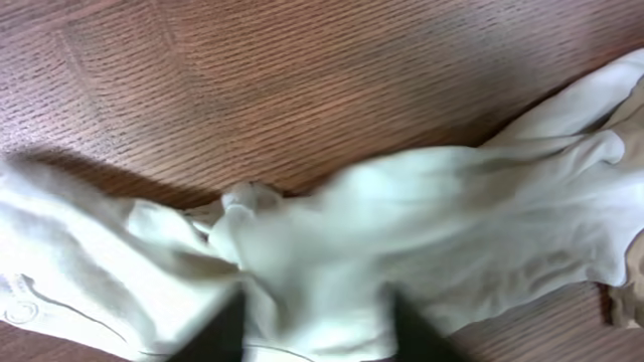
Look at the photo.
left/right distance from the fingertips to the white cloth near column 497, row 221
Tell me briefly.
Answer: 9.7 cm right.
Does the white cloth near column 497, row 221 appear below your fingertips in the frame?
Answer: No.
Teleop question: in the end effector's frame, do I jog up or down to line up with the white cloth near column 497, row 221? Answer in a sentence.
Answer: You'd move down.
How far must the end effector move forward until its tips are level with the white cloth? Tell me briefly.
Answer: 8.0 cm from the fingertips.
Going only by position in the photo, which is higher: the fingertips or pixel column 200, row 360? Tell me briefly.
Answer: The fingertips are higher in the photo.
